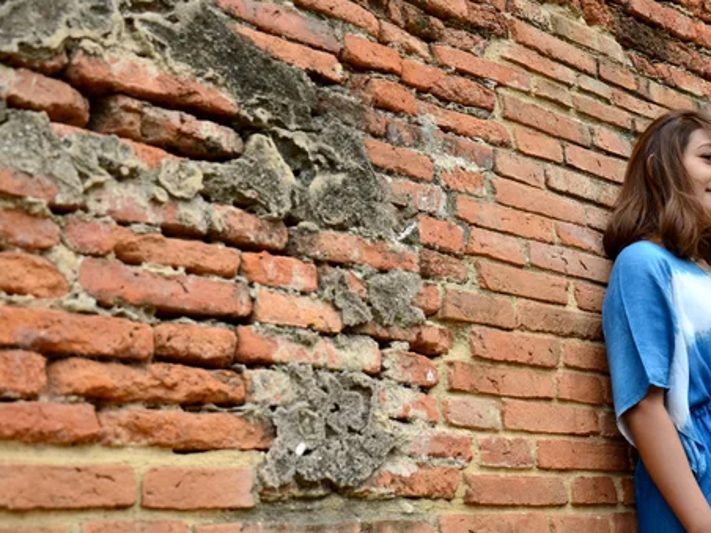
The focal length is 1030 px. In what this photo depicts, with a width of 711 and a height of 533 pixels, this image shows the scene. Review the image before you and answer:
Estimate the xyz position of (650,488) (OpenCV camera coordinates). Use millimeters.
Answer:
(765, 576, 2661)

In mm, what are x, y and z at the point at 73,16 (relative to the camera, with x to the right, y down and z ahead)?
(-544, -482, 1994)

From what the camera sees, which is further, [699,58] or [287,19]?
[699,58]

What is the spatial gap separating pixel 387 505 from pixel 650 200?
4.11 ft

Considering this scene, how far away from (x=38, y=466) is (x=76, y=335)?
239 mm

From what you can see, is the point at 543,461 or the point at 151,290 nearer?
the point at 151,290

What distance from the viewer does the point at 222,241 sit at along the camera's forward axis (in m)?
2.13

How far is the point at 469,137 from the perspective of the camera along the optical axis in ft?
8.83

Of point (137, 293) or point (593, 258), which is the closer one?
point (137, 293)

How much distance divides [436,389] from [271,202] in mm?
601

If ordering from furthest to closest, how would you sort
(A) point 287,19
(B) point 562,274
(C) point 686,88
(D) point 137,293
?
(C) point 686,88 > (B) point 562,274 > (A) point 287,19 > (D) point 137,293

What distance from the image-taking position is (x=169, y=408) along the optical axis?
1.97m

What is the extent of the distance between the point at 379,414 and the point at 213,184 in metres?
0.62

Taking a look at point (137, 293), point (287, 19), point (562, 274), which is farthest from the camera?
point (562, 274)

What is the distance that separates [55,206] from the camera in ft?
6.25

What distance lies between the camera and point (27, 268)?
1841mm

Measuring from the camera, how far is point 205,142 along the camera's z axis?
2.15 meters

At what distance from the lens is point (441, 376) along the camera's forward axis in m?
2.44

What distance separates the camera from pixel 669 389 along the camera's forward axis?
2.60 metres

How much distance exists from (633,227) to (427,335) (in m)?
0.80

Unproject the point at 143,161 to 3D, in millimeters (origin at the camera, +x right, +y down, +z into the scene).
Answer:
(-417, -208, 2040)

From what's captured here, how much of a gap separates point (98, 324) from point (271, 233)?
458 millimetres

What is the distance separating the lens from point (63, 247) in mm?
1897
